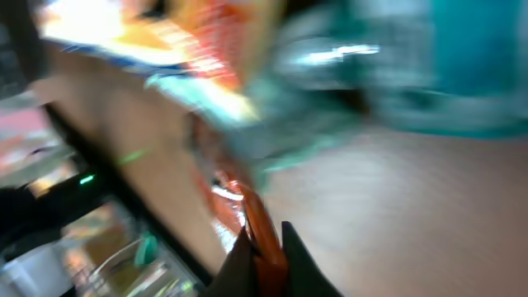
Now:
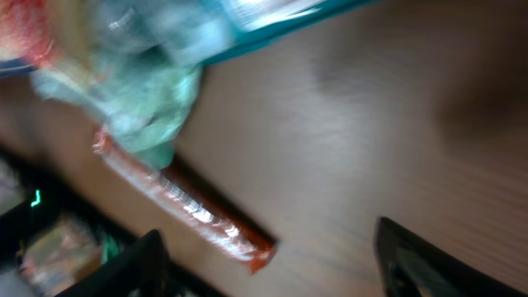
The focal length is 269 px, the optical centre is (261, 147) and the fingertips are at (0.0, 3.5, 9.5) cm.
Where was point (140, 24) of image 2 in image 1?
[348, 72]
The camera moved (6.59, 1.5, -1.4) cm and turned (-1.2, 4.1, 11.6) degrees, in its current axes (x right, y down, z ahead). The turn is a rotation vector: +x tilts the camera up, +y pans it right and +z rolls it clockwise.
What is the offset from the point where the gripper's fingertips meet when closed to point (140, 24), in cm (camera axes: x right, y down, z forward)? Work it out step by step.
In image 1: (348, 72)
Lens distortion: small
Without the rotation = (348, 72) rotated by (1.2, -4.1, -11.6) degrees = (311, 53)
Parallax in x = 311 − 140 = 171 px
Pixels from centre = 311 − 261 = 50 px
Depth = (focal length × move right − pixels from centre × move ahead) ÷ parallax = (269 × 6.59 − 50 × (-1.4)) ÷ 171 = (1772.71 − (-70)) ÷ 171 = 1842.71 ÷ 171 = 10.8 cm
Right of the camera = (x − centre x) × depth ÷ focal length = (140 − 261) × 10.8 ÷ 269 = -4.9 cm
Down from the camera = (y − centre y) × depth ÷ focal length = (24 − 147) × 10.8 ÷ 269 = -4.9 cm
From the fingertips = (right, down, depth) − fingertips = (-4.9, -4.9, 10.8) − (0.0, 3.5, 9.5) = (-4.9, -8.4, 1.3) cm
Between the fingers? no
